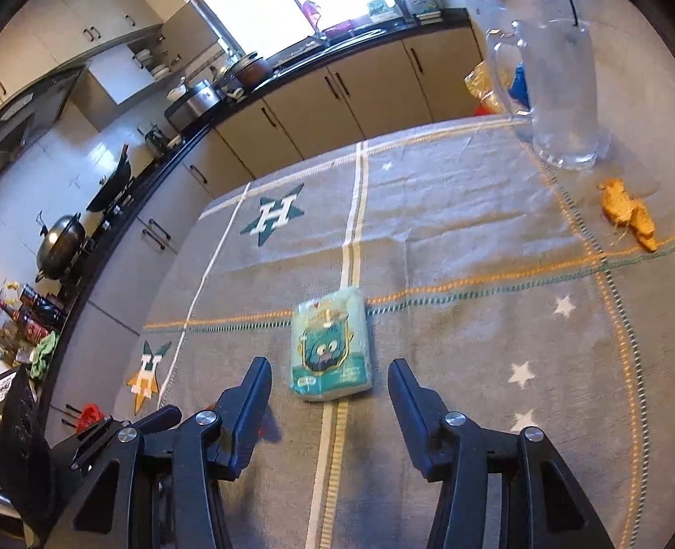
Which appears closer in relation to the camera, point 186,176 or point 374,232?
point 374,232

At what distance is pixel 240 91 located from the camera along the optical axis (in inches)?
58.51

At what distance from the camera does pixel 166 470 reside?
5.7 centimetres

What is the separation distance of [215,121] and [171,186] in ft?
1.771

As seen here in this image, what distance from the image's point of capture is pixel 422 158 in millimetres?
297

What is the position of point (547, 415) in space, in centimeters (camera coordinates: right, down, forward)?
(12.2, 7.8, 11.0)

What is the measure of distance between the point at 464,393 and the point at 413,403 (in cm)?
8.1

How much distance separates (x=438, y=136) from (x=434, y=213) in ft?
0.498

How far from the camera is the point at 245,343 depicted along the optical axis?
242 mm

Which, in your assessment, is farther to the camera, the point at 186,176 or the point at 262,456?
the point at 186,176

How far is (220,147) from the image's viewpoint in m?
1.370

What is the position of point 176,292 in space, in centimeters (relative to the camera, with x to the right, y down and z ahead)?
(-23.8, 2.4, 36.1)

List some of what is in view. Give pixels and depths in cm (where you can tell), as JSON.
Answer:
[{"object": "glass pitcher", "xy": [561, 91]}, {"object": "packet", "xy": [331, 350], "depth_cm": 17.9}]

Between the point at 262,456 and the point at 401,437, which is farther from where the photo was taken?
the point at 262,456

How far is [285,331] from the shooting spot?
231 mm

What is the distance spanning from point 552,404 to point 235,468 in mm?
164

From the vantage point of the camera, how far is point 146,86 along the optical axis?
1.103 meters

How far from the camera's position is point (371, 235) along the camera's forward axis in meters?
0.256
